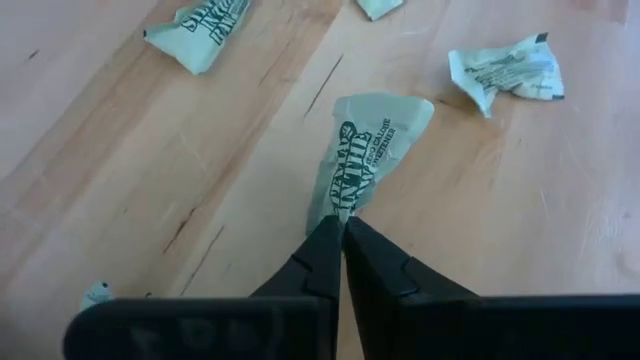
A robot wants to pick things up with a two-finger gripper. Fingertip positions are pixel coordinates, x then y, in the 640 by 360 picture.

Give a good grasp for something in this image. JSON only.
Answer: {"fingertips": [[424, 95], [570, 55]]}

